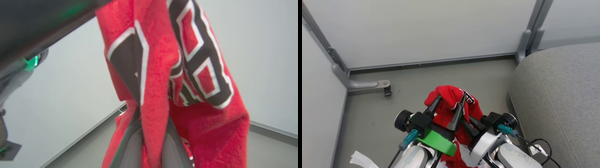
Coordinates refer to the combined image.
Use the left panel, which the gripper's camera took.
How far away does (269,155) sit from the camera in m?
0.545

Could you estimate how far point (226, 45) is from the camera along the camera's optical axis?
54.0cm

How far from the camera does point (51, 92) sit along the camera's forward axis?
503 millimetres

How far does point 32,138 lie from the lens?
0.485 m

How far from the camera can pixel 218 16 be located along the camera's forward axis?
0.515 metres

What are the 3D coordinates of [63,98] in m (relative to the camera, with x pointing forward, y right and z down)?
(0.541, -0.336, 0.059)

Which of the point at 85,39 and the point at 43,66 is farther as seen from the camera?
the point at 85,39

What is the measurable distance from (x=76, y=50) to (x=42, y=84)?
0.557ft

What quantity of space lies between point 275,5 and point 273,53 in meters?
0.146

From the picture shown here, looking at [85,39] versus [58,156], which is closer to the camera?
[85,39]

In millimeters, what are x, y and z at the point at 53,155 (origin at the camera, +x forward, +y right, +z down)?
(562, -402, 304)

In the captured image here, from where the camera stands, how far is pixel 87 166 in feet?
1.938

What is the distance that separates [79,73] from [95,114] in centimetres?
22.5

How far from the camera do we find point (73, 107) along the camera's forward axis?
22.90 inches

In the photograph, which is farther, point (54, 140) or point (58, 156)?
point (58, 156)

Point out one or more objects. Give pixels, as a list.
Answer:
- clothing (210, 126)

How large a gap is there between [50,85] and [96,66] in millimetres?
196

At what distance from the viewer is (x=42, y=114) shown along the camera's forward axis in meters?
0.495
